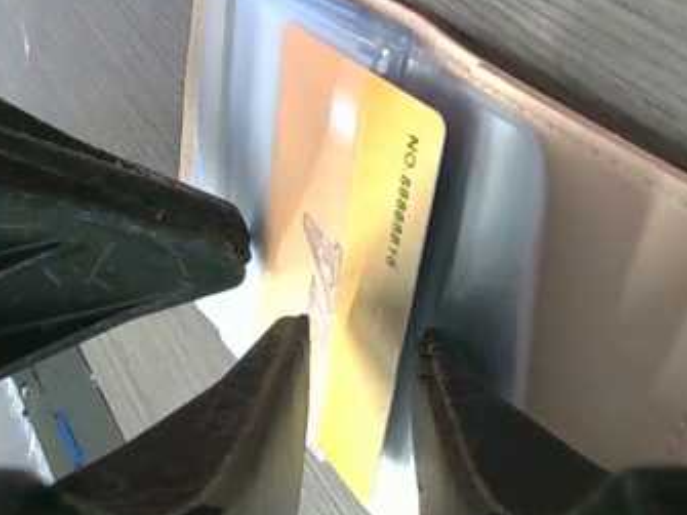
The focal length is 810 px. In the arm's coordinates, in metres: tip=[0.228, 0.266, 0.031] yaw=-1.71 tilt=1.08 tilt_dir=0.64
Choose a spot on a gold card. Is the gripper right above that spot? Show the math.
Gold card: pixel (357, 148)
Spot straight below the gripper: (374, 334)
Error right in the image ≈ -0.003 m
Error up in the image ≈ 0.035 m
Image right, in the arm's axes = (cos(yaw), sin(yaw)) = (cos(-1.71), sin(-1.71)) = (-0.139, -0.990)
Image up, in the arm's axes = (-sin(yaw), cos(yaw)) = (0.990, -0.139)
Move = error right × image right + error up × image up = -0.003 × (-0.139, -0.990) + 0.035 × (0.990, -0.139) = (0.035, -0.002) m
Goal = tip + move = (0.228, 0.266) + (0.035, -0.002) = (0.263, 0.264) m
Length of the move = √(0.035² + (-0.002)²) = 0.035 m
Lined up (within 0.02 m)? 0.035 ≥ 0.02, so no
